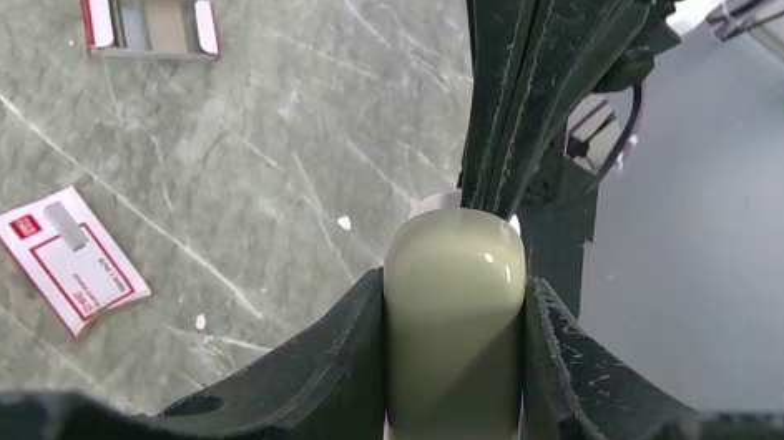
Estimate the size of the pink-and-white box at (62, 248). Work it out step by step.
True span ≈ 6.3 cm
Opposite edges: (29, 205), (108, 309)
Apparent span = √((108 − 29)² + (309 − 205)²) = 131 px
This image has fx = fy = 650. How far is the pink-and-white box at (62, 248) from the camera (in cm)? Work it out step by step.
Distance from the camera = focal length × true span ÷ apparent span = 650 × 6.3 ÷ 131 = 31.3 cm
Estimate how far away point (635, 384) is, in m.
0.09
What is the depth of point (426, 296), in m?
0.12
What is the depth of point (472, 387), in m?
0.13
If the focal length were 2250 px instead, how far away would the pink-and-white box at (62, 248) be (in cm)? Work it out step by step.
Distance from the camera = focal length × true span ÷ apparent span = 2250 × 6.3 ÷ 131 = 108.2 cm
